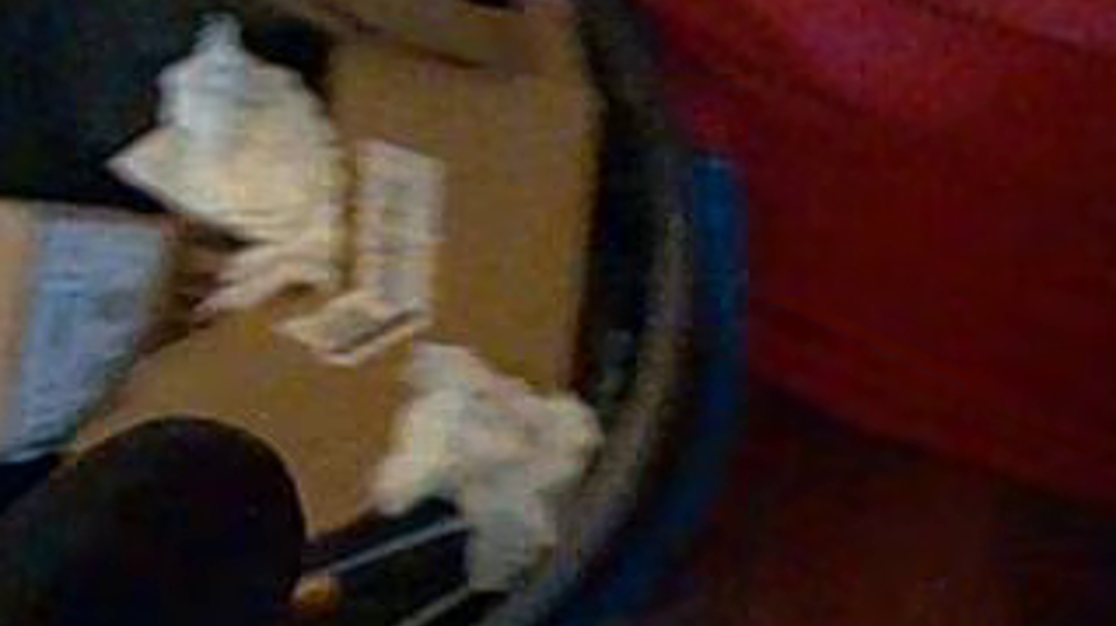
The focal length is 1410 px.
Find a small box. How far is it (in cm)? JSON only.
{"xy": [22, 299], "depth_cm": 46.6}
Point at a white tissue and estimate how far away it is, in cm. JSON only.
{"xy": [488, 445], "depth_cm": 43.4}
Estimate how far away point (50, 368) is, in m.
0.48
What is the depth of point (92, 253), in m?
0.49
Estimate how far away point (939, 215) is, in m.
0.40
